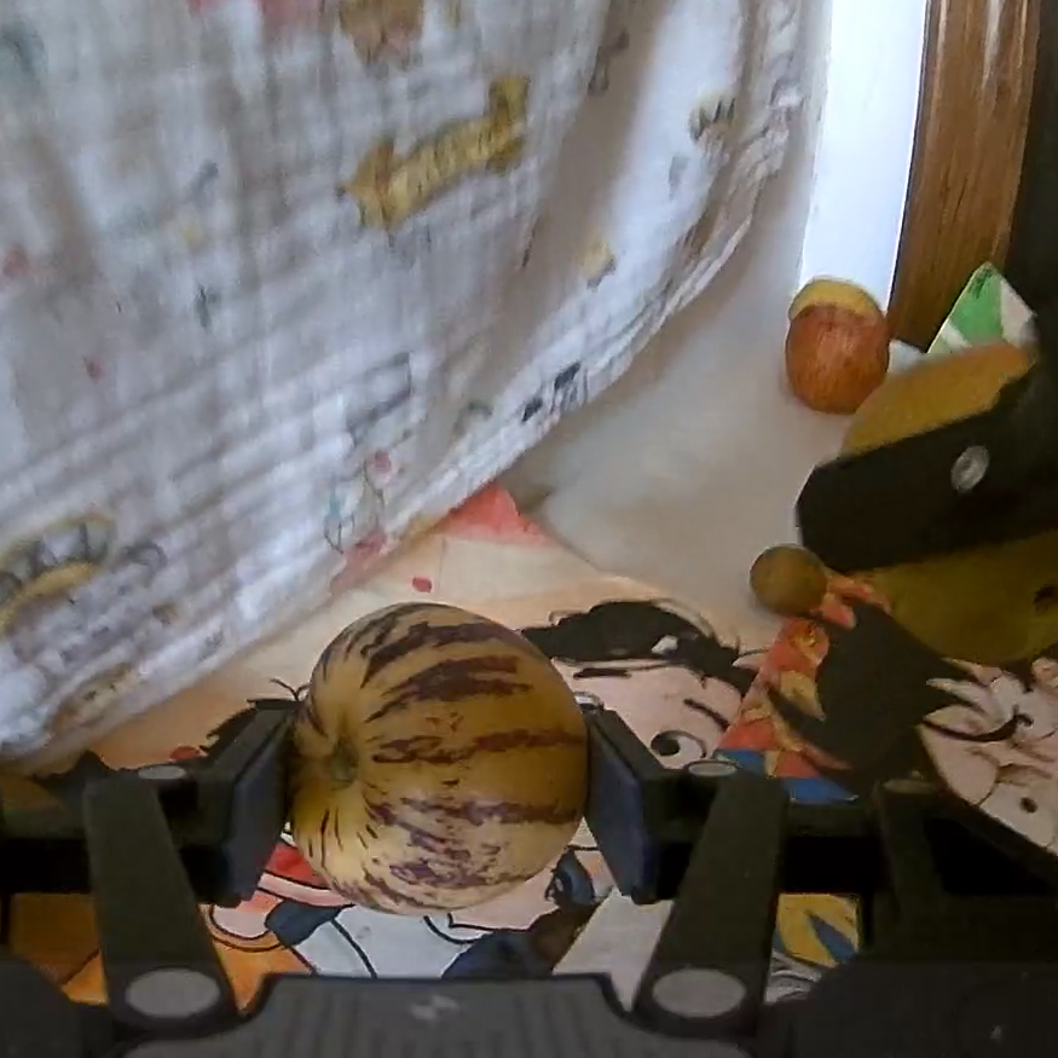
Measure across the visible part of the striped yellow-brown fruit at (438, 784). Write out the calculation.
True size ≈ 4.6 cm
Edge pixels: (433, 911), (446, 606)
Size in the image = sqrt((446 - 433)^2 + (911 - 606)^2) = 305 px
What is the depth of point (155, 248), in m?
0.17
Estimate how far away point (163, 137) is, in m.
0.16
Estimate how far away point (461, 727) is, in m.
0.12
